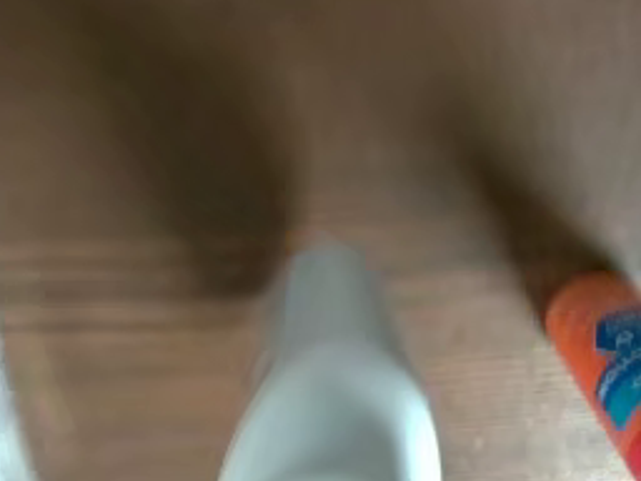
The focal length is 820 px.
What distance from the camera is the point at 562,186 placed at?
225 mm

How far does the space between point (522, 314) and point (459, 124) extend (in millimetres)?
57

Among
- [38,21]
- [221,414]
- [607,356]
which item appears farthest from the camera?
[221,414]

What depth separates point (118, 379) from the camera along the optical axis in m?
0.24

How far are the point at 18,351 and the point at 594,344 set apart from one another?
0.539 ft

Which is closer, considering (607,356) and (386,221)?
(607,356)

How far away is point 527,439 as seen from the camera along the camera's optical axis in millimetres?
245

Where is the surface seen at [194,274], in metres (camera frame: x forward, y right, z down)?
(0.234, -0.037, 0.010)

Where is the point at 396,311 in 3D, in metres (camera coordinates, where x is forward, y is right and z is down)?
(0.235, 0.022, 0.021)

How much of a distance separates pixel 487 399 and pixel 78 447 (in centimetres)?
12.8

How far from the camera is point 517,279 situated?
0.760 ft

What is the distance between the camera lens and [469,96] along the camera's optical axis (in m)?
0.22

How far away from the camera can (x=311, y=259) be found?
0.721ft

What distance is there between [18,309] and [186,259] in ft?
0.18

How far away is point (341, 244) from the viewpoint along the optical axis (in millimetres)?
229

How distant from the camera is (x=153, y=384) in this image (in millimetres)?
243

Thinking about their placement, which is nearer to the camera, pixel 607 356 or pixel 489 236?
pixel 607 356

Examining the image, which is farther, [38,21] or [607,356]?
[38,21]

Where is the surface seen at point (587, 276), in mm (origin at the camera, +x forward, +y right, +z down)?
(230, 74, 11)

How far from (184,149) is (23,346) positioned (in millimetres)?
80

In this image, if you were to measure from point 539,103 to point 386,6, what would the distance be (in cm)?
4.7

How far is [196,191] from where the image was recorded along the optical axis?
0.745ft

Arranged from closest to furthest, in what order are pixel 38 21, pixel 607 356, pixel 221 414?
pixel 607 356, pixel 38 21, pixel 221 414
